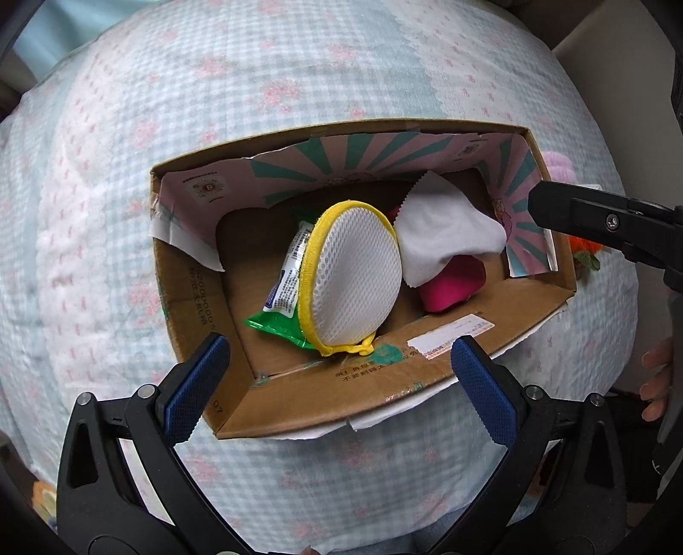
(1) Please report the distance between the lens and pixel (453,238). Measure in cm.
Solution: 19.5 cm
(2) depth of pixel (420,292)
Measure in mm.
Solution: 229 mm
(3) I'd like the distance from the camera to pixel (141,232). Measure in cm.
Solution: 21.5 cm
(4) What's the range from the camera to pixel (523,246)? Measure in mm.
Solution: 232 mm
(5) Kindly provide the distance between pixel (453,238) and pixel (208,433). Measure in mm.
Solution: 300 mm
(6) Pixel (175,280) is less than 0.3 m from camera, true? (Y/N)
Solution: Y
